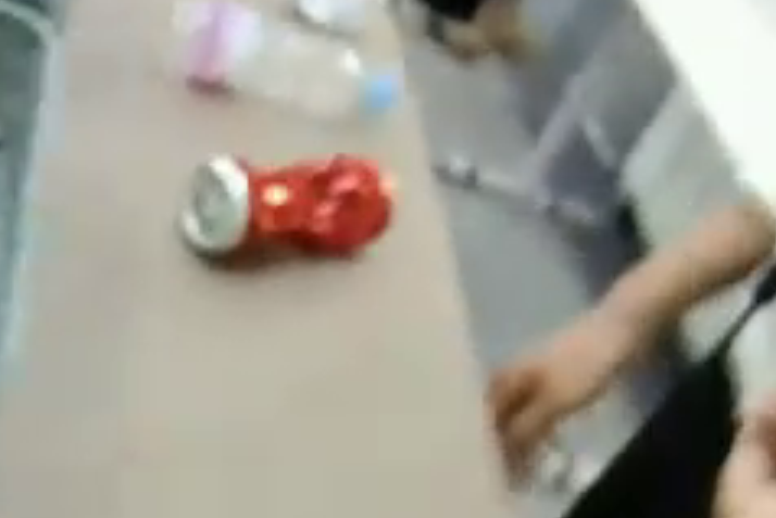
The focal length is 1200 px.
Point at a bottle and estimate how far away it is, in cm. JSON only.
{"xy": [239, 50], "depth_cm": 77.8}
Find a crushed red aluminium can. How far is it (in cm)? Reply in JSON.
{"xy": [327, 206], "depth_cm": 67.7}
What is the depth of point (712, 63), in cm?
192.5
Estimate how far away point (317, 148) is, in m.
0.802
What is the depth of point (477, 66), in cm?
333.8
